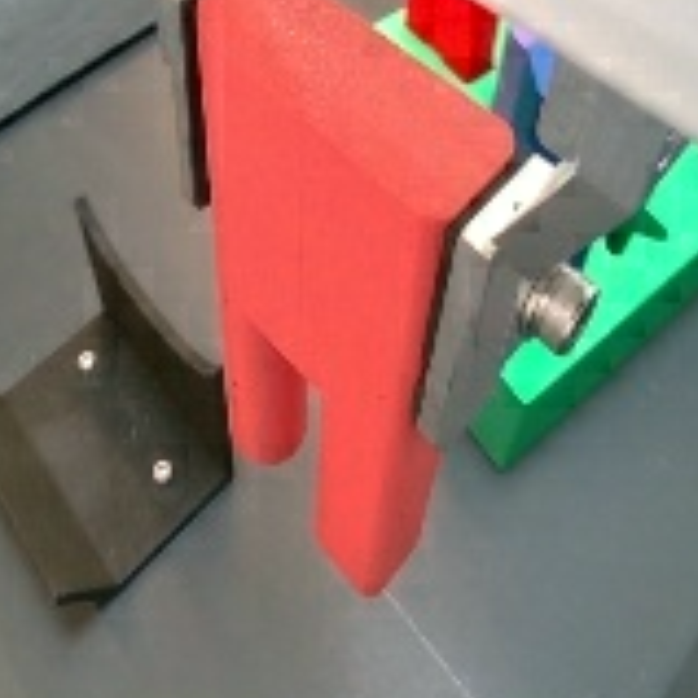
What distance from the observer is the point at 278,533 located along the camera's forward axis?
1.177 ft

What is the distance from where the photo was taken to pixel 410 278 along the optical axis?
11.5 centimetres

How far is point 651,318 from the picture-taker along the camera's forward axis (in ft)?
1.36

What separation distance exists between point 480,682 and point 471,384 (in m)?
0.24

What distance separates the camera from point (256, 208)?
0.463 ft

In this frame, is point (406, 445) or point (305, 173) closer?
point (305, 173)

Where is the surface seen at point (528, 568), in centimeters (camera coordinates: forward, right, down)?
(36.0, 9.2, 8.5)

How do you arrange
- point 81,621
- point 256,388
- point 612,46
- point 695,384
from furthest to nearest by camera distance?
point 695,384, point 81,621, point 256,388, point 612,46

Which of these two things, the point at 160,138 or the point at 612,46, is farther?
the point at 160,138

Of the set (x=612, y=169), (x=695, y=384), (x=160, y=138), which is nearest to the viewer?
(x=612, y=169)

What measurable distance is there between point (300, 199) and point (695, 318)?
0.39 metres

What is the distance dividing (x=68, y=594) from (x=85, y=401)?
0.338 feet

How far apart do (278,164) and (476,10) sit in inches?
13.71

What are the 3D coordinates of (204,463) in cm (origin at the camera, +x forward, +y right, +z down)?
(36.6, -7.9, 4.7)

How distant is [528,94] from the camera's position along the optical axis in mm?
312

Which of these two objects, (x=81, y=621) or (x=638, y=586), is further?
(x=638, y=586)

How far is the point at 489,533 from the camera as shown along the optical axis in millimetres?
368

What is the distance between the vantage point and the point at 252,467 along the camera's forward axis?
376mm

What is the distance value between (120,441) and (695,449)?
32.1 centimetres

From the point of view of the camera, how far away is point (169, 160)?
0.49 metres

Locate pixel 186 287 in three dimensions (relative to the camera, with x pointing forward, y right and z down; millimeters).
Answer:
(434, -104, -29)

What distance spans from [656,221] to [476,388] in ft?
1.08

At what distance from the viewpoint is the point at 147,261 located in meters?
0.44
